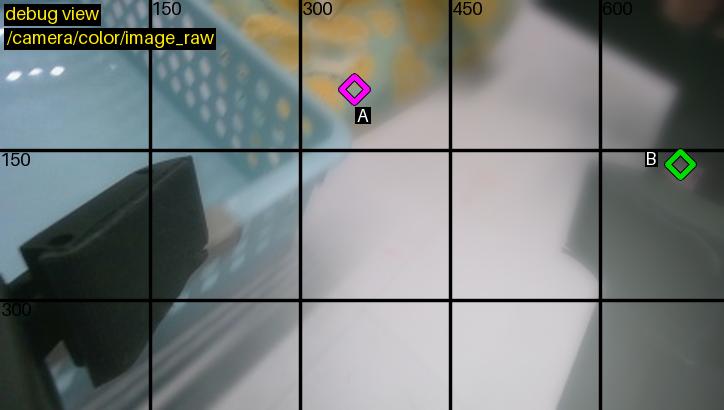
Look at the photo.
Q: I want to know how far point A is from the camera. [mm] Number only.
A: 262
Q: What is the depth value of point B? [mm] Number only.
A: 408
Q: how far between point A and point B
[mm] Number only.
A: 390
